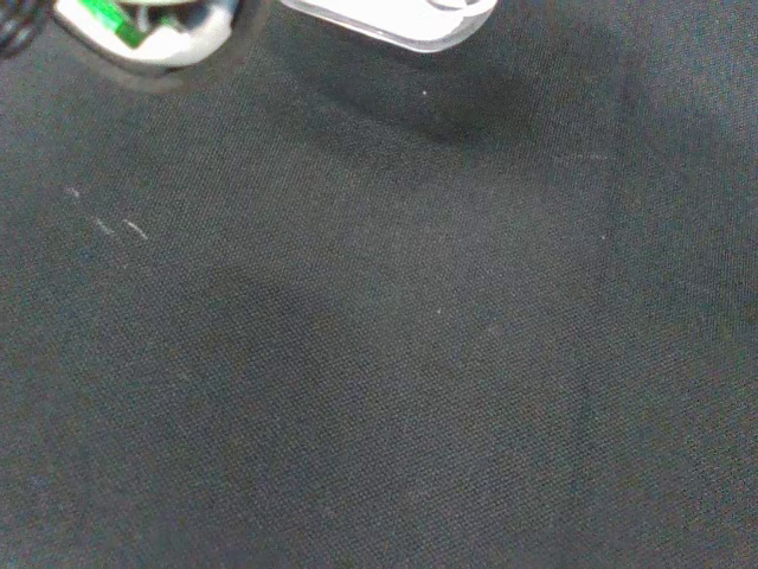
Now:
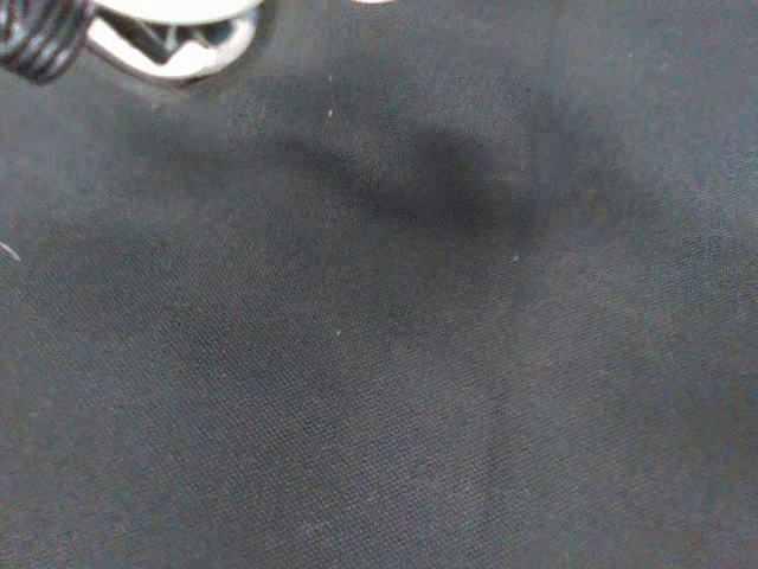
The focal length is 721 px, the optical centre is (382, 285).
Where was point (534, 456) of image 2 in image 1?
[615, 433]
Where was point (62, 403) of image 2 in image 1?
[195, 375]
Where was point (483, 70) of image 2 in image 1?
[575, 37]
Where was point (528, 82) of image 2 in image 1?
[619, 51]
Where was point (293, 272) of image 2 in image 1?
[394, 251]
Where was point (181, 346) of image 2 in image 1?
[297, 323]
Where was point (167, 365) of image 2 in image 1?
[285, 341]
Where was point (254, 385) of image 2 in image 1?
[363, 362]
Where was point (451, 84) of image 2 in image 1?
[543, 53]
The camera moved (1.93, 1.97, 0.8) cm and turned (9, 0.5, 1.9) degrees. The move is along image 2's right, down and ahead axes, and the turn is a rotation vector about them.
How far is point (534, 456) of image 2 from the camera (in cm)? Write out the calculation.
Match in image 1: (615, 433)
Lens distortion: small
Without the rotation = (615, 433) rotated by (-9, -0.5, -1.9) degrees = (625, 547)
Parallax in x = 625 - 534 = 91 px
Pixels from centre = 625 - 382 = 243 px
Depth = (focal length * move right - pixels from centre * move ahead) / parallax = (721 * 1.93 - 243 * 0.8) / 91 = (1391.53 - 194.4) / 91 = 1197.13 / 91 = 13.2 cm
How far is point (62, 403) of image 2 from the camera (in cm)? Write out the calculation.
Match in image 1: (195, 375)
Lens distortion: small
Without the rotation = (195, 375) rotated by (-9, -0.5, -1.9) degrees = (187, 500)
Parallax in x = 187 - 62 = 125 px
Pixels from centre = 187 - 382 = -195 px
Depth = (focal length * move right - pixels from centre * move ahead) / parallax = (721 * 1.93 - (-195) * 0.8) / 125 = (1391.53 - (-156)) / 125 = 1547.53 / 125 = 12.4 cm
